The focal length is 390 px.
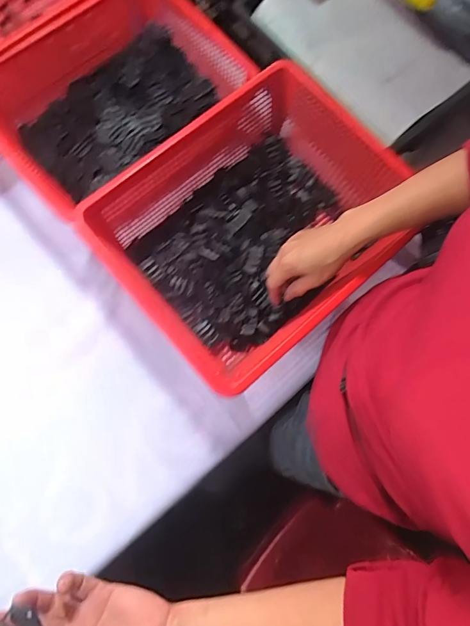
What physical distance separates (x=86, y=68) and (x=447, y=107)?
22.69 inches

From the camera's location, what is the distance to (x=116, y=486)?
1.747ft

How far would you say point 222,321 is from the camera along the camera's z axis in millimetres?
577

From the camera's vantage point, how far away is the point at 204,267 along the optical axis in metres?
0.58

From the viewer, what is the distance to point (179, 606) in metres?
0.32

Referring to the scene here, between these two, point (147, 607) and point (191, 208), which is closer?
point (147, 607)

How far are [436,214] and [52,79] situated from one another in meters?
0.63

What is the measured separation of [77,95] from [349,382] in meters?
0.62

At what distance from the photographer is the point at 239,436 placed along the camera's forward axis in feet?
1.80

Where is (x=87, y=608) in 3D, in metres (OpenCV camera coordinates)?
(-0.119, 0.239, 0.316)

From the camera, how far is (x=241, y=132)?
0.60 metres

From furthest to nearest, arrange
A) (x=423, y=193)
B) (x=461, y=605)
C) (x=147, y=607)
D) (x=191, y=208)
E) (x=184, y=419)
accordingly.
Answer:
1. (x=191, y=208)
2. (x=184, y=419)
3. (x=423, y=193)
4. (x=147, y=607)
5. (x=461, y=605)

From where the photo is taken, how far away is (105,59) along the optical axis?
65.7 cm

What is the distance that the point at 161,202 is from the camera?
603 millimetres

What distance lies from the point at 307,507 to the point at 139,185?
646mm

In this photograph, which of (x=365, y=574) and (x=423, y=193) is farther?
(x=423, y=193)

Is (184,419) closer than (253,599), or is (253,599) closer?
(253,599)

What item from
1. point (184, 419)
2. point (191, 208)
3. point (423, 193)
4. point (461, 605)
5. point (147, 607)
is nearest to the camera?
point (461, 605)

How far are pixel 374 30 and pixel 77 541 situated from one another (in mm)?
859

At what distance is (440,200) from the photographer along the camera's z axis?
1.380ft

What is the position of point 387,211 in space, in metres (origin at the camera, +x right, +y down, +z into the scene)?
(0.171, -0.114, 0.439)

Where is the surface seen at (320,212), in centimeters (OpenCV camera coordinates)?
(14.0, -16.5, 64.1)

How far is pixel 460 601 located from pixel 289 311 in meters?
0.38
